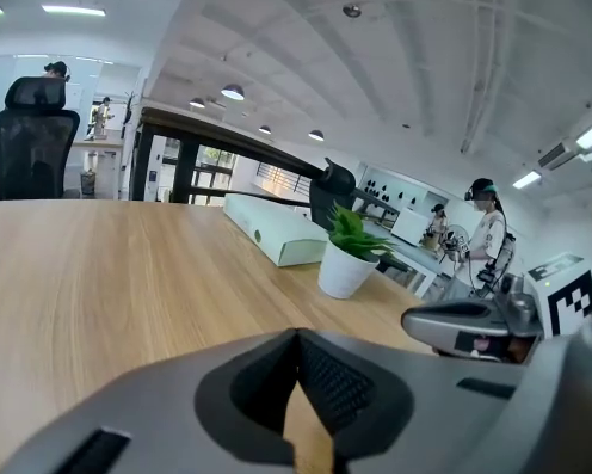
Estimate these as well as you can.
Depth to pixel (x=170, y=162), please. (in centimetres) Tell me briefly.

The distance from the camera to pixel (x=170, y=162) is 584 centimeters.

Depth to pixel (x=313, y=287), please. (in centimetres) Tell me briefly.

The distance from the camera to pixel (x=313, y=287) is 34 centimeters.

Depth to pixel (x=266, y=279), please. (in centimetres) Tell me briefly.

The distance from the camera to pixel (x=266, y=279) is 31 centimeters.

